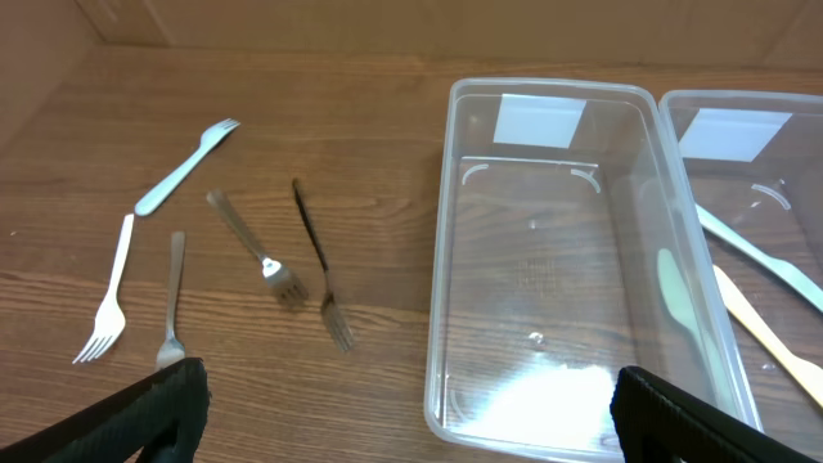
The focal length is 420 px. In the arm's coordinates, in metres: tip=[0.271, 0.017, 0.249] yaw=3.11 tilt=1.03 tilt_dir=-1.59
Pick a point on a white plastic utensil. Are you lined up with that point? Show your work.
White plastic utensil: pixel (801, 368)
Going straight down, the gripper lands: below the image
Offset right in the image: about 0.309 m
Offset up in the image: about 0.070 m
Image right, in the arm's axes = (cos(yaw), sin(yaw)) = (cos(3.11), sin(3.11)) = (-1.000, 0.032)
Image up, in the arm's axes = (-sin(yaw), cos(yaw)) = (-0.032, -1.000)
Move = offset right * image right + offset up * image up = 0.309 * (-1.000, 0.032) + 0.070 * (-0.032, -1.000) = (-0.311, -0.060) m
New position = tip + move = (0.271, 0.017) + (-0.311, -0.060) = (-0.040, -0.043) m
Distance to move = sqrt((-0.311)^2 + (-0.060)^2) = 0.317 m
Lined up (within 0.02 m)? 0.317 >= 0.02, so no
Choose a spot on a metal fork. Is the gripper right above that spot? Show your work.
Metal fork: pixel (284, 283)
Going straight down, the gripper lands: below the image
Offset right in the image: about -0.126 m
Offset up in the image: about 0.150 m
Image right, in the arm's axes = (cos(yaw), sin(yaw)) = (cos(3.11), sin(3.11)) = (-1.000, 0.032)
Image up, in the arm's axes = (-sin(yaw), cos(yaw)) = (-0.032, -1.000)
Move = offset right * image right + offset up * image up = -0.126 * (-1.000, 0.032) + 0.150 * (-0.032, -1.000) = (0.121, -0.154) m
New position = tip + move = (0.271, 0.017) + (0.121, -0.154) = (0.392, -0.137) m
Distance to move = sqrt(0.121^2 + (-0.154)^2) = 0.196 m
Lined up (within 0.02 m)? 0.196 >= 0.02, so no
